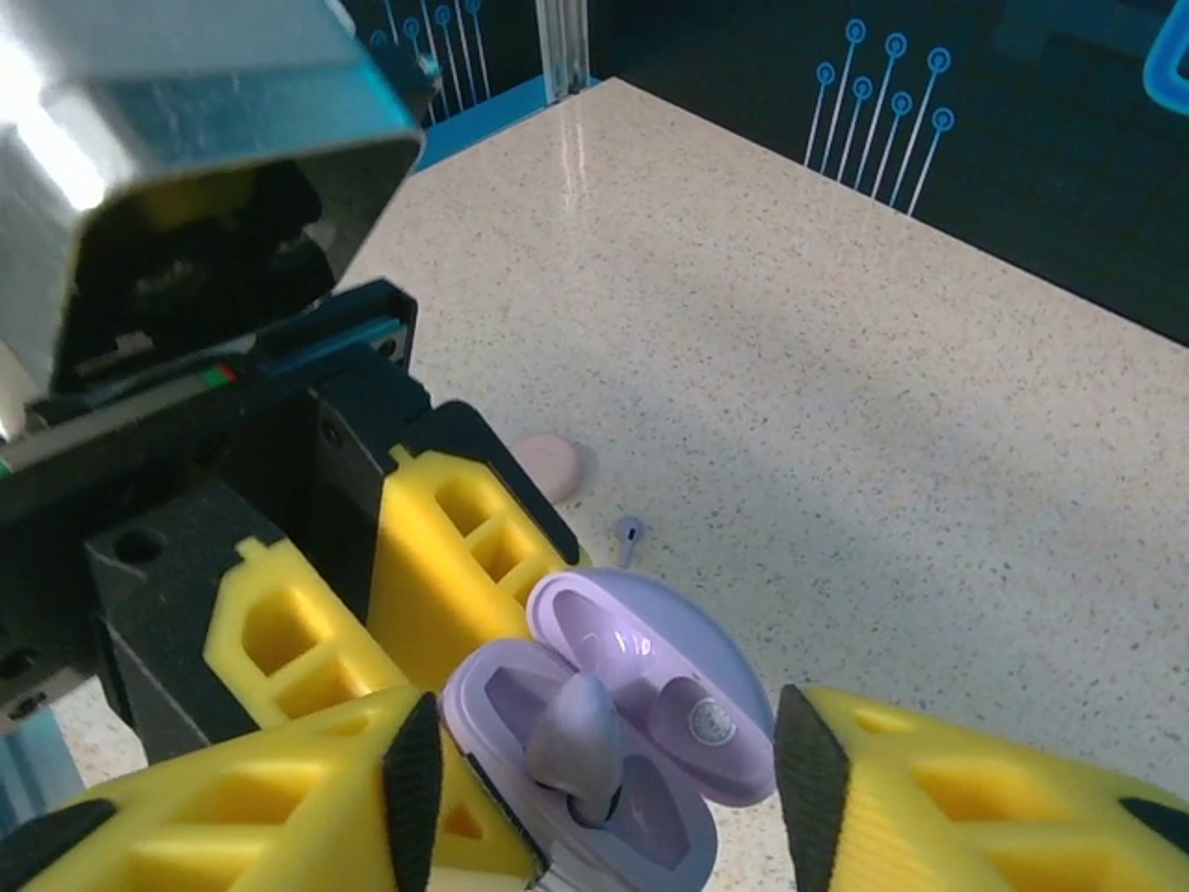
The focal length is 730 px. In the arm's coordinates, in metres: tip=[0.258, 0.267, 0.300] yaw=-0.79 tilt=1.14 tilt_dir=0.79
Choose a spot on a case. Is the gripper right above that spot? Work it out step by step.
Case: at (500, 705)
Going straight down, the gripper lands at: (610, 753)
Gap right in the picture ≈ -0.017 m
Gap up in the picture ≈ 0.008 m
Picture right, in the arm's axes = (cos(yaw), sin(yaw)) = (cos(-0.79), sin(-0.79)) = (0.704, -0.710)
Picture up, in the arm's axes = (-sin(yaw), cos(yaw)) = (0.710, 0.704)
Move = gap right · picture right + gap up · picture up = -0.017 · (0.704, -0.710) + 0.008 · (0.710, 0.704) = (-0.006, 0.018) m
Target = tip + move = (0.258, 0.267) + (-0.006, 0.018) = (0.252, 0.285) m
Length of the move = √((-0.006)² + 0.018²) = 0.019 m
Lined up (within 0.02 m)? 0.019 < 0.02, so yes
